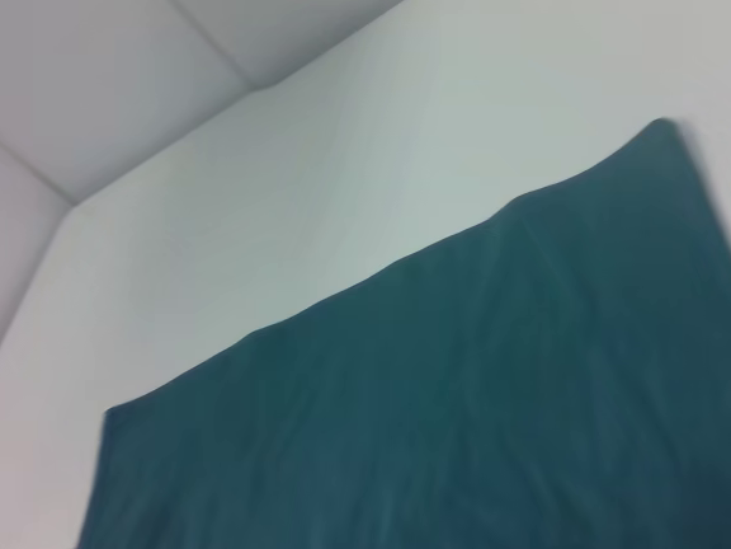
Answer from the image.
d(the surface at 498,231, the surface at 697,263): 0.145 m.
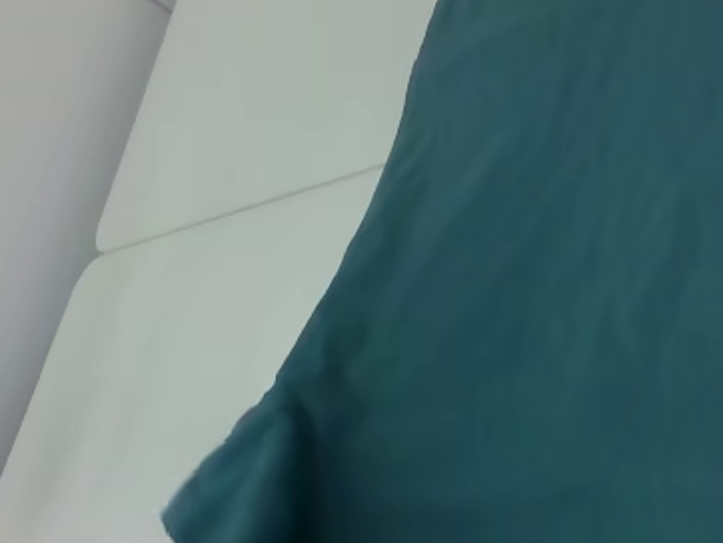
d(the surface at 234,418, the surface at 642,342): 0.256 m.
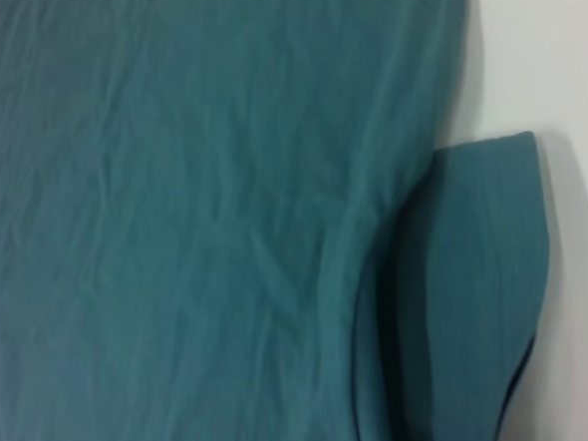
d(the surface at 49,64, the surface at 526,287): 0.427 m.
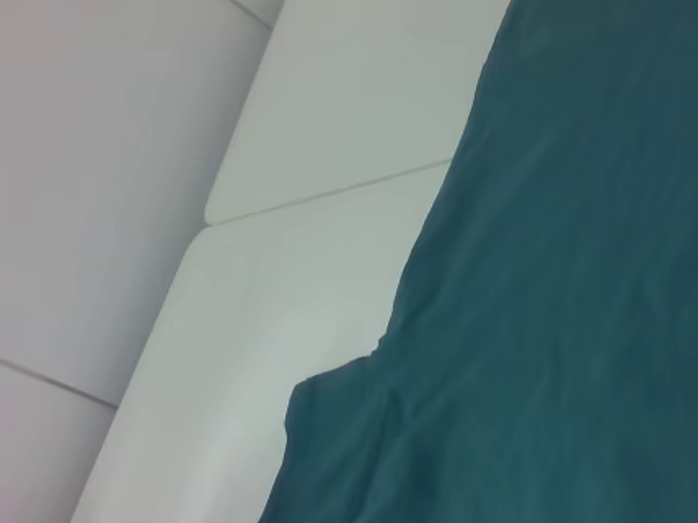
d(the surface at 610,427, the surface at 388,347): 0.161 m.
